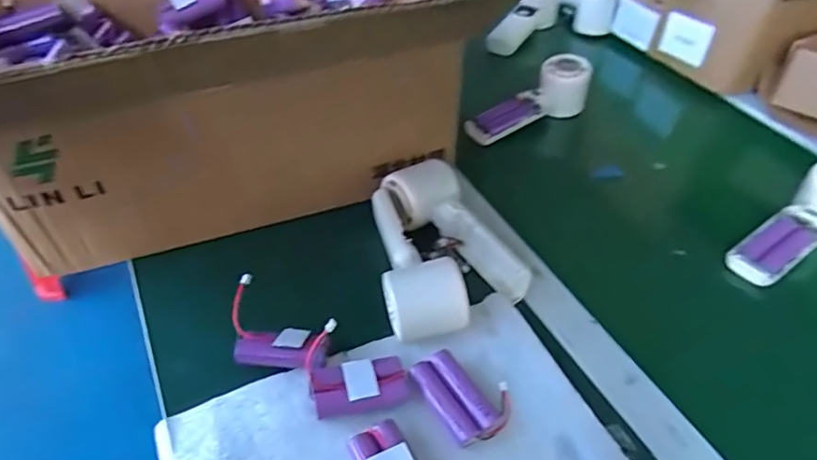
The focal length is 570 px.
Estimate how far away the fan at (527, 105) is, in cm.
67.0
